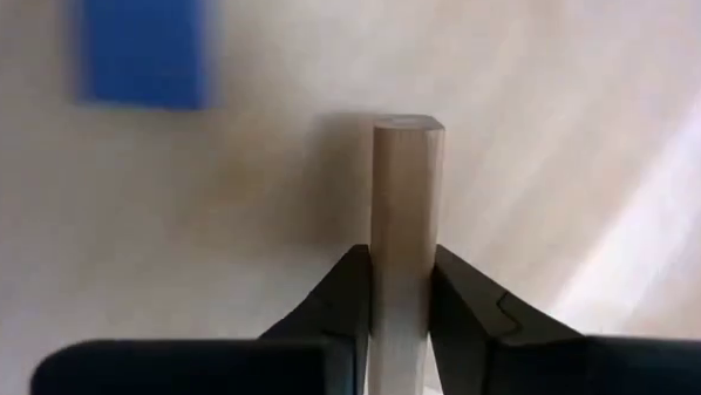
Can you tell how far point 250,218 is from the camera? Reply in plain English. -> Point 250,218 is at a depth of 0.109 m.
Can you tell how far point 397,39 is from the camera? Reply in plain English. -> Point 397,39 is at a depth of 0.106 m.
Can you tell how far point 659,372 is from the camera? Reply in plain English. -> Point 659,372 is at a depth of 0.035 m.
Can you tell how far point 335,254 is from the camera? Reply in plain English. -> Point 335,254 is at a depth of 0.120 m.
